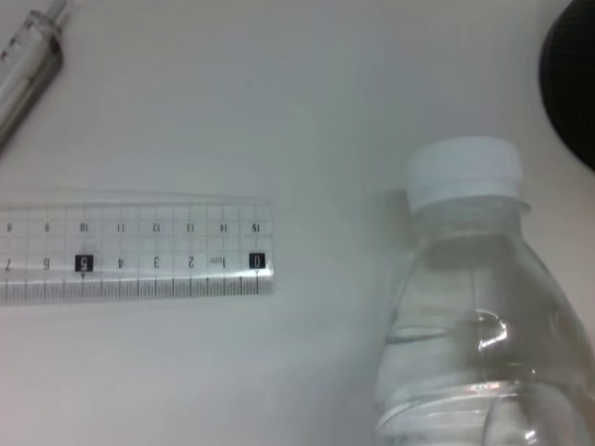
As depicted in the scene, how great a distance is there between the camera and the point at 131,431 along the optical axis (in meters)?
0.190

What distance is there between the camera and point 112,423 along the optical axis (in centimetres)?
19.0

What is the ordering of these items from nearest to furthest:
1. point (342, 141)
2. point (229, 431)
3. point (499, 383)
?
1. point (499, 383)
2. point (229, 431)
3. point (342, 141)

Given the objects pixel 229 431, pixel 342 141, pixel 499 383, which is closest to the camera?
pixel 499 383

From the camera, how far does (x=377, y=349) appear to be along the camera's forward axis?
20.2cm

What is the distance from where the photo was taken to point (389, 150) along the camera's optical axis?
21.9 centimetres

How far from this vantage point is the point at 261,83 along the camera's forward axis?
220mm

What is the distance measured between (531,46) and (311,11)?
0.079m

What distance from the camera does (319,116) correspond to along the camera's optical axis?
219mm

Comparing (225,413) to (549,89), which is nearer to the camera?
(225,413)

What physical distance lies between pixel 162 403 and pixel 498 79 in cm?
15.3

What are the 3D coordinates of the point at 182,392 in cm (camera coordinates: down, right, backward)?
(4.9, -3.3, -19.4)

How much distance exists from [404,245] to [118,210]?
9.0cm

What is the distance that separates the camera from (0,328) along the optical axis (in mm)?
194

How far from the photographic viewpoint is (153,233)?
20.4 cm

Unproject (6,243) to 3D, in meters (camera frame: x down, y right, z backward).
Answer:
(0.006, -0.085, -0.200)

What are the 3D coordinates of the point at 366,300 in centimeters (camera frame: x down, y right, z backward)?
(2.4, 2.2, -20.6)

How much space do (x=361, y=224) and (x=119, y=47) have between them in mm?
97

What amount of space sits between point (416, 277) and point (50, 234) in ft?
0.357

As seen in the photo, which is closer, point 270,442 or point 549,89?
point 270,442

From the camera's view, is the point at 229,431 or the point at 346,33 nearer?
the point at 229,431

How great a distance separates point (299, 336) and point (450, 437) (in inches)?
2.26

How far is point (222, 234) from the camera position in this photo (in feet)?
0.677
